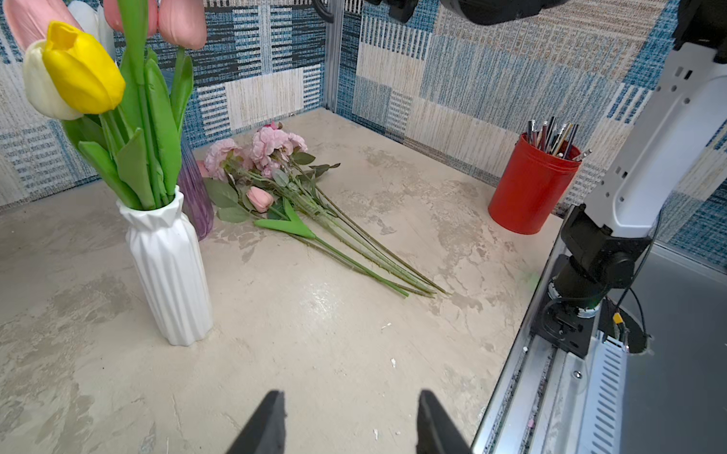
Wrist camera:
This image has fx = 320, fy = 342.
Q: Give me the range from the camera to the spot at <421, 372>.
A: About 0.400 m
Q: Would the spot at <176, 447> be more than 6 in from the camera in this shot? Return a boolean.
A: True
